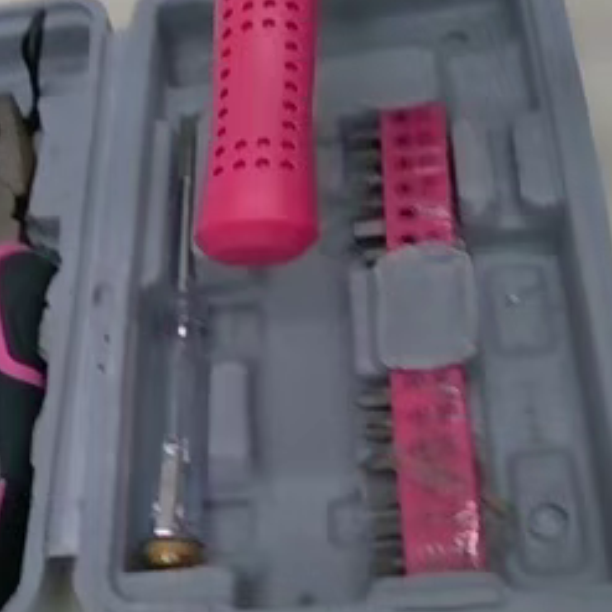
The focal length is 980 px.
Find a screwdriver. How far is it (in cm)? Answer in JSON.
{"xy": [261, 206], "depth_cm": 17.8}
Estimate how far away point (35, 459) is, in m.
0.228
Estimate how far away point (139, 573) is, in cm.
20.4
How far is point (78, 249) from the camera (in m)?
0.250
